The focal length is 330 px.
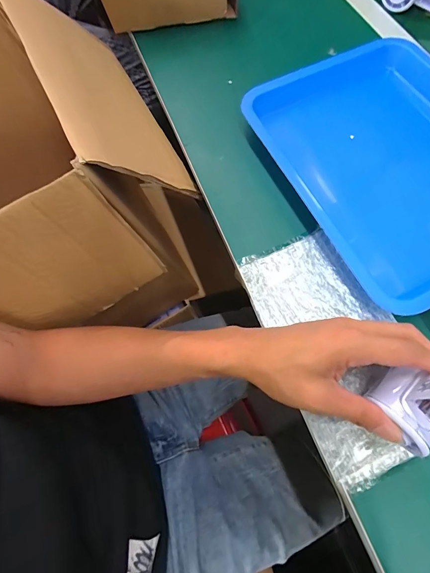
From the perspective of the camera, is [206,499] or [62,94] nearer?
[206,499]

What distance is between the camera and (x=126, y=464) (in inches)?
17.25

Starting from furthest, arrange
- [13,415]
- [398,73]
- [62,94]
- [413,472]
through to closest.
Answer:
[62,94]
[398,73]
[13,415]
[413,472]

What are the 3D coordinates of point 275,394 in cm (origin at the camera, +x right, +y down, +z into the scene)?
(4.9, 8.3, 26.1)

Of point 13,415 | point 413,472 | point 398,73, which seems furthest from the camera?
point 398,73

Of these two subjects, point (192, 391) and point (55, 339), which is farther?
point (192, 391)

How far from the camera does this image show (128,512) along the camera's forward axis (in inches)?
15.81

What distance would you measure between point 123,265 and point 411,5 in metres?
0.609

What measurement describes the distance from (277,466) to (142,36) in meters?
0.716

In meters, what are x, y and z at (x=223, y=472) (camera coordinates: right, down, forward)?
(0.016, 0.256, 0.484)

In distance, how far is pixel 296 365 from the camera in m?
0.251

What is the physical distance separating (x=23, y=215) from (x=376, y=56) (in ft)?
1.552

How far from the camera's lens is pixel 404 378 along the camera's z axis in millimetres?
257

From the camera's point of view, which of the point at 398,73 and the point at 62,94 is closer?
the point at 398,73

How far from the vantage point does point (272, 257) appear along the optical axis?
350mm

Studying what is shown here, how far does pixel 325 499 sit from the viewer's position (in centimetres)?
50.7

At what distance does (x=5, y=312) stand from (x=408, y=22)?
2.403ft

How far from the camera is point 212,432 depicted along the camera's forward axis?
591 mm

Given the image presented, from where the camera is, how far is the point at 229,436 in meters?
0.548

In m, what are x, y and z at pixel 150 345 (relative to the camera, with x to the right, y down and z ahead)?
(-0.057, 0.053, 0.321)

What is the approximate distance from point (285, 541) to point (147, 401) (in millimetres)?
263

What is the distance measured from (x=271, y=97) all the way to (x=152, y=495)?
52.5cm

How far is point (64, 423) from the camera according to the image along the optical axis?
386mm
